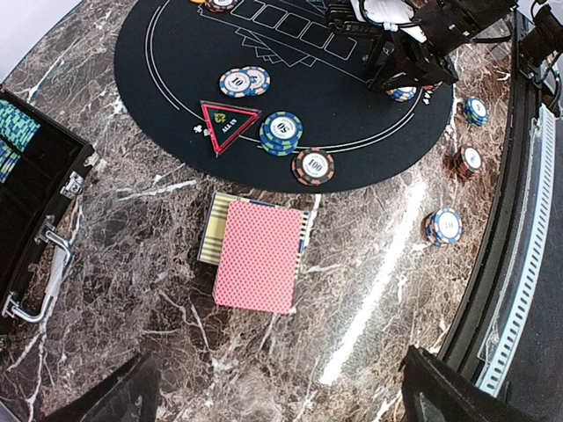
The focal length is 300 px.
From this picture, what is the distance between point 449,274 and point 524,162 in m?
0.241

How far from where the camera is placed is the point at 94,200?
0.282 metres

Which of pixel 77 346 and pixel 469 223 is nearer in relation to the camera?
pixel 77 346

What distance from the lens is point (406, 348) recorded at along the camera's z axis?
0.273 metres

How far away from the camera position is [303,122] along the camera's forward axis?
12.55 inches

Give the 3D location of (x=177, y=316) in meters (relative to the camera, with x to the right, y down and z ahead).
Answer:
(-0.091, 0.099, 0.264)

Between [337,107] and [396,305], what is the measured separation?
8.93 inches

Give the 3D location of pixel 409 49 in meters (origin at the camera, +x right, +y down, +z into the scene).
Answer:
(0.136, -0.163, 0.252)

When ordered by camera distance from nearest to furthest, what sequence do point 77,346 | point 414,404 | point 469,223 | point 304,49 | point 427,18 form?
1. point 414,404
2. point 427,18
3. point 77,346
4. point 469,223
5. point 304,49

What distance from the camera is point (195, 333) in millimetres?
262

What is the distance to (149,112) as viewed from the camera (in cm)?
30.8

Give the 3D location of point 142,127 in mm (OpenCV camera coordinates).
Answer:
(-145, -94, 303)

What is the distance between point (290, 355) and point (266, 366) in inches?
0.97

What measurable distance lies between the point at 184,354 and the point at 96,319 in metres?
0.097

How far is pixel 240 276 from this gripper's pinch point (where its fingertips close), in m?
0.154

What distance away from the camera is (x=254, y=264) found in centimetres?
24.7

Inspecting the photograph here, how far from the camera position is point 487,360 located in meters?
0.270

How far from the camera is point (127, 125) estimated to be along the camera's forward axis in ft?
0.998

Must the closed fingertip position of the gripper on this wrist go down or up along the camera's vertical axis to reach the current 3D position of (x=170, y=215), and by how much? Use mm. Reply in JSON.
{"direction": "up", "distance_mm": 50}

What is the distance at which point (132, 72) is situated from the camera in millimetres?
319

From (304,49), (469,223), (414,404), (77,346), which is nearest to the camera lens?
(414,404)

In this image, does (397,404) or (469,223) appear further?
(469,223)

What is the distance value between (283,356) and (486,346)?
0.247m

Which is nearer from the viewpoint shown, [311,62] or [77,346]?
[77,346]

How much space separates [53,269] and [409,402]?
1.049ft

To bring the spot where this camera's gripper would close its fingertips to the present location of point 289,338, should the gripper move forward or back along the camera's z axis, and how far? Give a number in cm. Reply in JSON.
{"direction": "forward", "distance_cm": 17.6}

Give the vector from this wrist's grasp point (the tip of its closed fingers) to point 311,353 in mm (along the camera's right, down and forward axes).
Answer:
(34, 82, 174)
